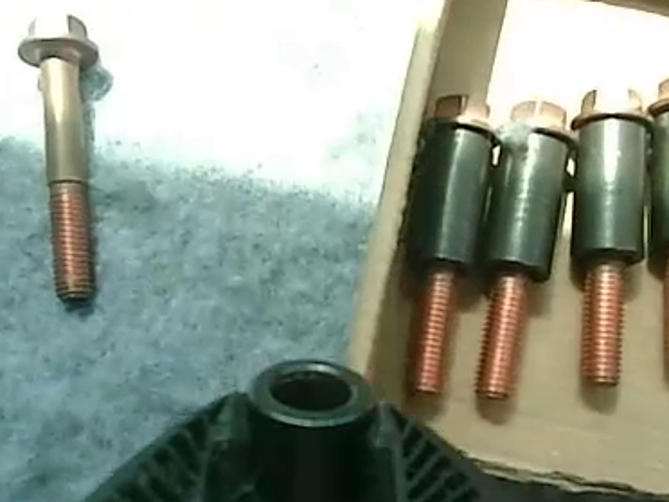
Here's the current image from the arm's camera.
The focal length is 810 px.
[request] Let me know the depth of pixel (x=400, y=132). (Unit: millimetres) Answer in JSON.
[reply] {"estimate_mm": 166}
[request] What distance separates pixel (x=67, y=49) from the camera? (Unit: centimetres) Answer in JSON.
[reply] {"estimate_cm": 21.4}
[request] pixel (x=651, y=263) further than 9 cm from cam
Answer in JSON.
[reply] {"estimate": true}
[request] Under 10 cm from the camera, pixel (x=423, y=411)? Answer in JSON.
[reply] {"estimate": false}
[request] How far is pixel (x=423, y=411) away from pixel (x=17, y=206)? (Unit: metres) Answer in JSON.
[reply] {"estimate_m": 0.118}
